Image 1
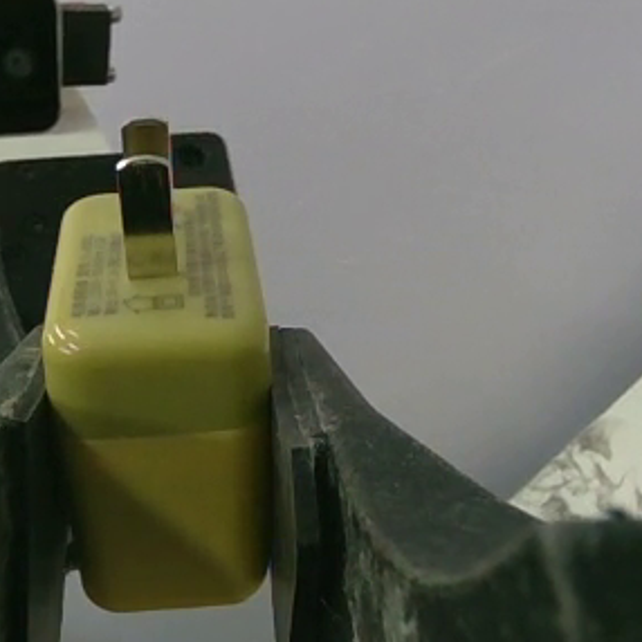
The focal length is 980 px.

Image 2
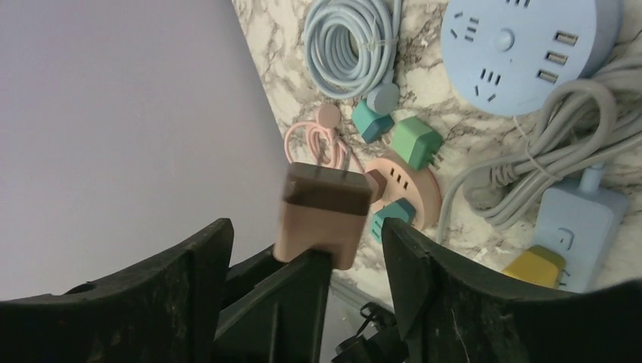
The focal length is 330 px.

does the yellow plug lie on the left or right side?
right
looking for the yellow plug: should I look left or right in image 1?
left
